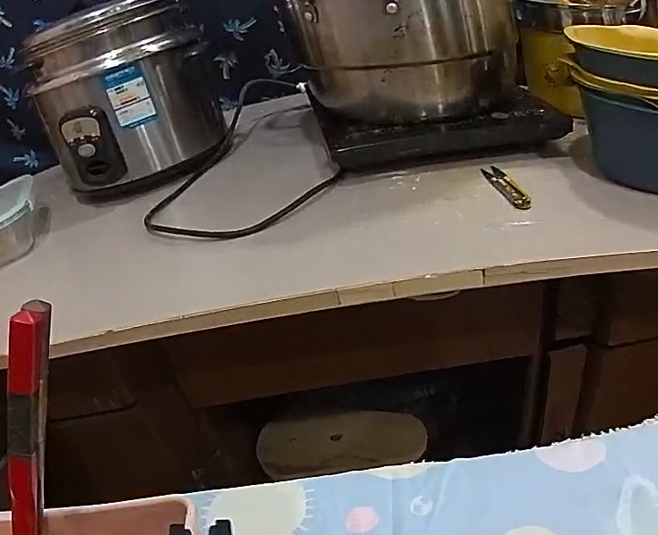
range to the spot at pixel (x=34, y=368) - 0.119 m
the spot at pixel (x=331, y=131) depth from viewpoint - 0.622 m
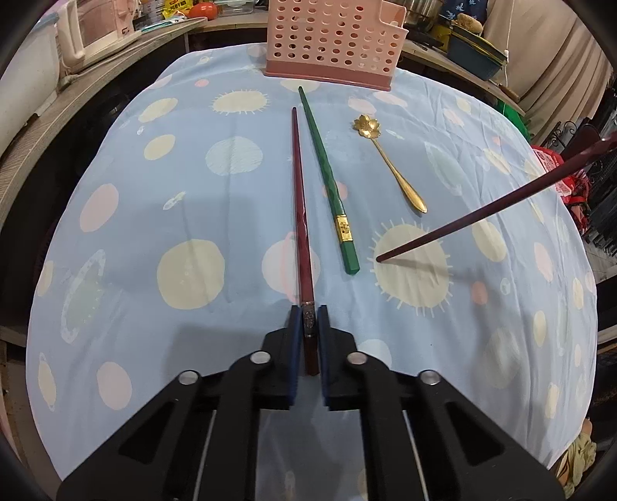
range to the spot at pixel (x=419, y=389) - 0.062 m
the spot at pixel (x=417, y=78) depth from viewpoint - 0.306 m
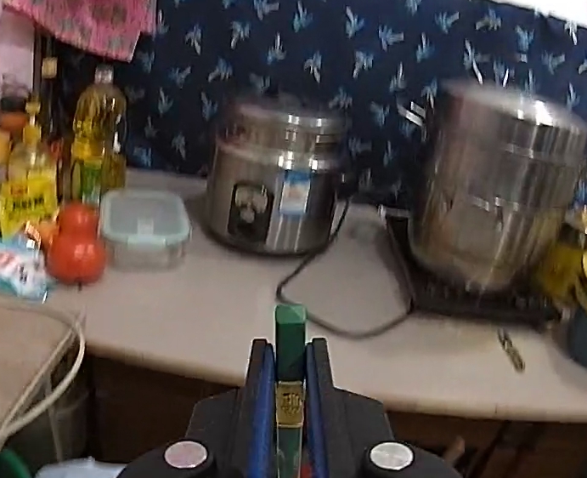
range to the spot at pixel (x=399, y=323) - 0.807 m
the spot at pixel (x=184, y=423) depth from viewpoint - 0.836 m
